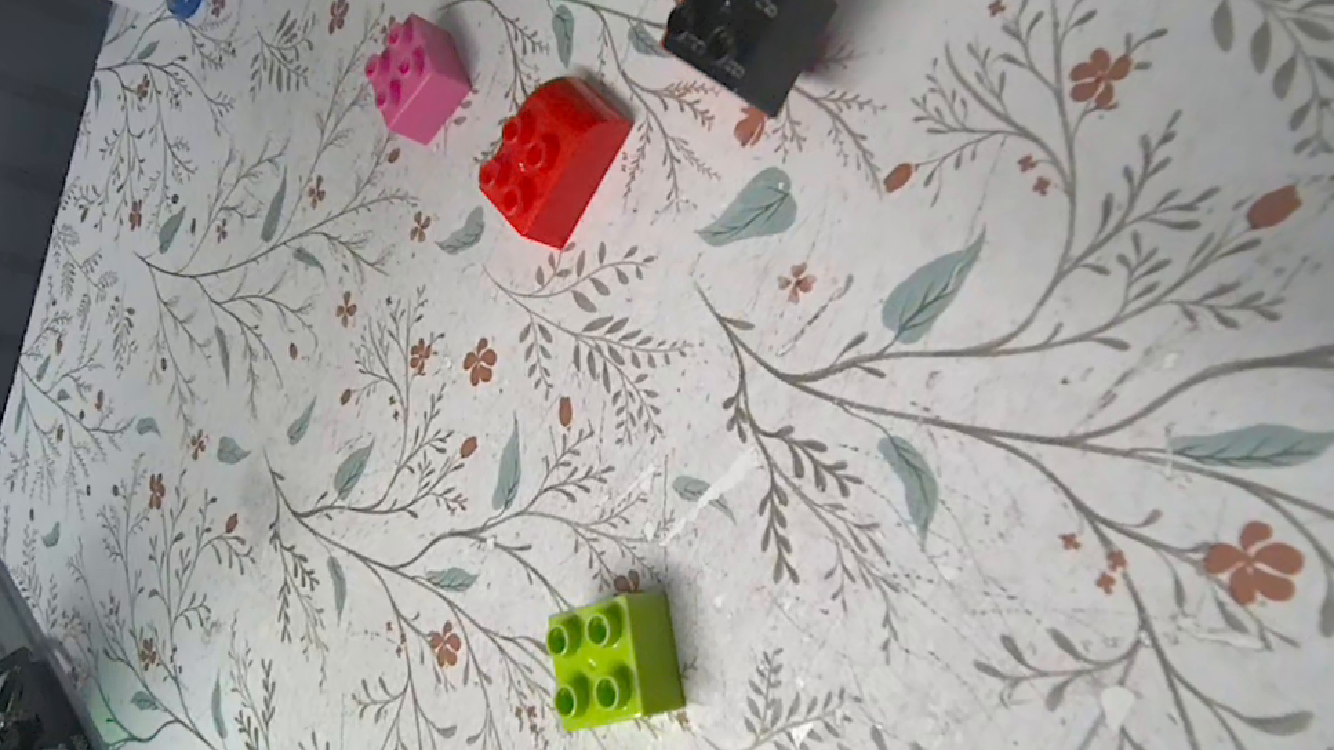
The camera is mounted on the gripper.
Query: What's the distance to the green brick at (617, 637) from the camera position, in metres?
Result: 0.263
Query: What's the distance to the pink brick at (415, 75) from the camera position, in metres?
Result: 0.359
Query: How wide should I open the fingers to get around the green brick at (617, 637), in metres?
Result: 0.037
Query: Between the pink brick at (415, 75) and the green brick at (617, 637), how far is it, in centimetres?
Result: 22.0
